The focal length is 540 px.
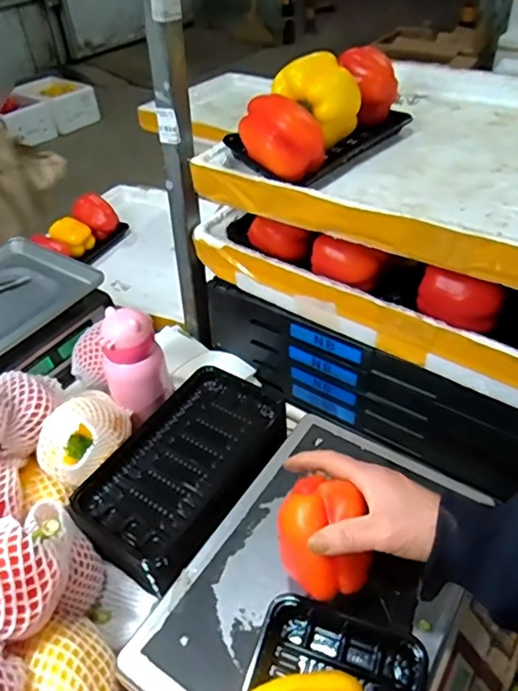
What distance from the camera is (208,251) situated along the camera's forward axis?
712 millimetres

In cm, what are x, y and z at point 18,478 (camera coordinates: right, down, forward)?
(-26.3, 14.5, 59.5)

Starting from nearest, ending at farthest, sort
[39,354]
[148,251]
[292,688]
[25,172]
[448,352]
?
[292,688] → [448,352] → [39,354] → [148,251] → [25,172]

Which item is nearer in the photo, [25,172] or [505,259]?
[505,259]

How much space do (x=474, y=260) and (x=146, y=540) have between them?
415mm

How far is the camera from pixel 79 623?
1.703 ft

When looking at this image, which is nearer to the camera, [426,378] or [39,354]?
[426,378]

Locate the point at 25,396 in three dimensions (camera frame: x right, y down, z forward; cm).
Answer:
(-26.3, 5.7, 61.5)

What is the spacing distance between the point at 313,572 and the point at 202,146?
1.009 meters

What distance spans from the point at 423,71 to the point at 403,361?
0.491 metres

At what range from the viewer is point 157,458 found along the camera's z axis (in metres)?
0.630

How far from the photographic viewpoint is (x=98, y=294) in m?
0.876

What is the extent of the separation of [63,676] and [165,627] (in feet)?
0.300

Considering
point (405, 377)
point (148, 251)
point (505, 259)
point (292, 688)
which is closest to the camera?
point (292, 688)

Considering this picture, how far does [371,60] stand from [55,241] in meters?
0.761

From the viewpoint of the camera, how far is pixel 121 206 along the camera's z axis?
133.7 cm

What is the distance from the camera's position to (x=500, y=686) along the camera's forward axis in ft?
1.665

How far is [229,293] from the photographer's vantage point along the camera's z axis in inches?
28.75

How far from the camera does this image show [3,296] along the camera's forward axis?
2.789ft

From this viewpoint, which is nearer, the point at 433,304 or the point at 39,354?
the point at 433,304

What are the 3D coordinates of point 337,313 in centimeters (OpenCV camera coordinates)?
(9.1, -3.7, 63.2)

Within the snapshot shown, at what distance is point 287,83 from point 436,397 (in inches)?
15.84

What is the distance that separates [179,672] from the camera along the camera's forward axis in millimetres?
453
